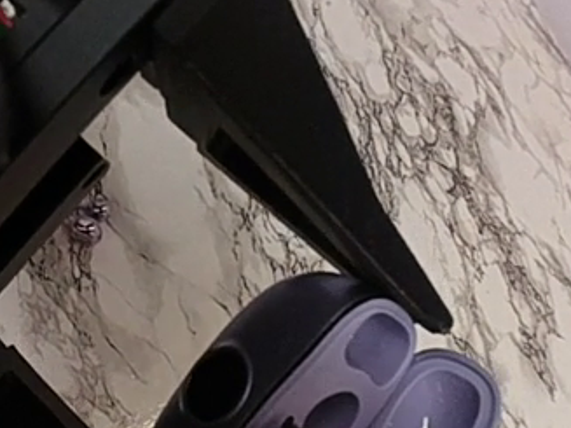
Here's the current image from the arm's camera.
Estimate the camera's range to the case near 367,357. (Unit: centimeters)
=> Approx. 11.1 cm
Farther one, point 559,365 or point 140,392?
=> Point 559,365
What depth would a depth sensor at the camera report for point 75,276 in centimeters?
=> Approx. 30.6 cm
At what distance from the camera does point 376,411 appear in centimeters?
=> Approx. 11.3 cm
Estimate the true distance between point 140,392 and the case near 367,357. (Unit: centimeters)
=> Approx. 22.0 cm
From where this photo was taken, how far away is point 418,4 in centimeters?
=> Approx. 55.2 cm
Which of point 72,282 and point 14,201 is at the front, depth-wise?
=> Point 14,201
